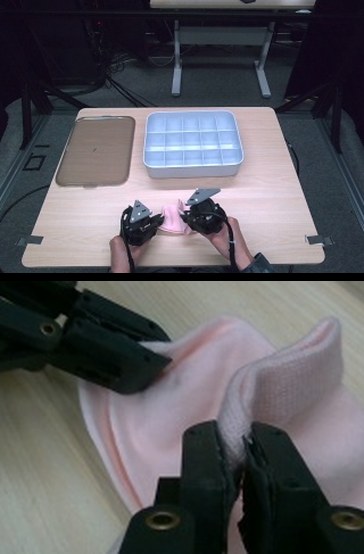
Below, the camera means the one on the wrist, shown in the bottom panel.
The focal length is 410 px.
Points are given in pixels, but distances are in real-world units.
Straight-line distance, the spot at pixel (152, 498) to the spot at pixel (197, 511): 3.2 inches.
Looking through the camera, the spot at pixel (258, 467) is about 3.3 inches away.
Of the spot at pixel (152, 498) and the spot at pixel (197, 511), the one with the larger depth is the spot at pixel (152, 498).
